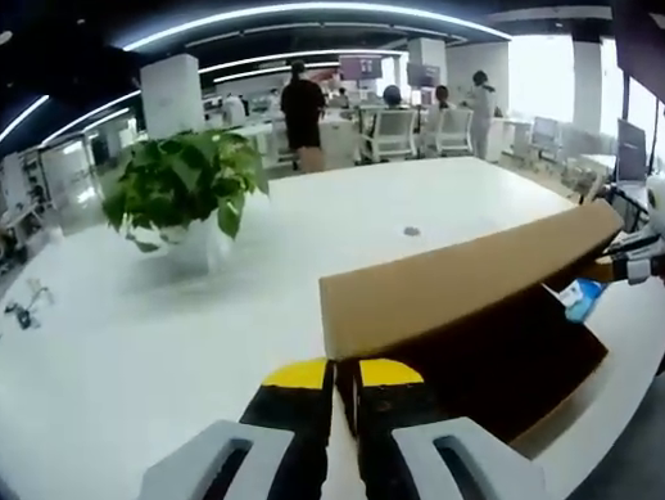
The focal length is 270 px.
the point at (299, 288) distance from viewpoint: 48.6 centimetres
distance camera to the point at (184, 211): 42.9 centimetres
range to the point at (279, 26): 365.5 centimetres
